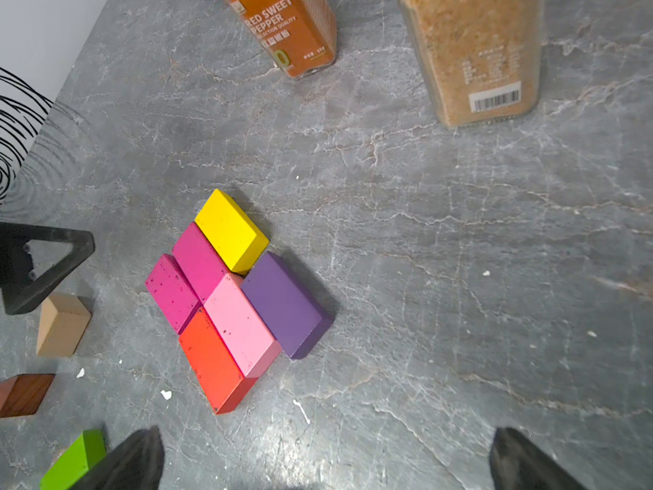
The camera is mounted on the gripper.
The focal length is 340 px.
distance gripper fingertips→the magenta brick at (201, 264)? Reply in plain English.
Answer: 0.182 m.
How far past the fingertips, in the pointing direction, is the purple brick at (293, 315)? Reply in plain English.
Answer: Looks like 0.099 m.
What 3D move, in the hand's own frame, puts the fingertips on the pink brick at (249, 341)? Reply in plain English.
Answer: Measured from the fingertips in the tool frame, the pink brick at (249, 341) lies 0.048 m to the left, 0.052 m down and 0.101 m forward.
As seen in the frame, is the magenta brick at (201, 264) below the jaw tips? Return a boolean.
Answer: False.
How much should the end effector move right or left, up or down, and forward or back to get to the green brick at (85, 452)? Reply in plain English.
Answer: Move the gripper 0.181 m to the left, 0.153 m down and 0.102 m forward.
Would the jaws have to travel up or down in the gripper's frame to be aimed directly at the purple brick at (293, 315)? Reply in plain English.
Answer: In gripper coordinates, pointing straight at the purple brick at (293, 315) requires the gripper to move down.
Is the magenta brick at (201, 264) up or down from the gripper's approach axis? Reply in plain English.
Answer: In the tool frame, pointing straight at the magenta brick at (201, 264) requires the gripper to move down.
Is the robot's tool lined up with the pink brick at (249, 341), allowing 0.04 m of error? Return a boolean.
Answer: false
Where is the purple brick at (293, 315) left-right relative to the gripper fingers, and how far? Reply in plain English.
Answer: That's 0.020 m to the left.
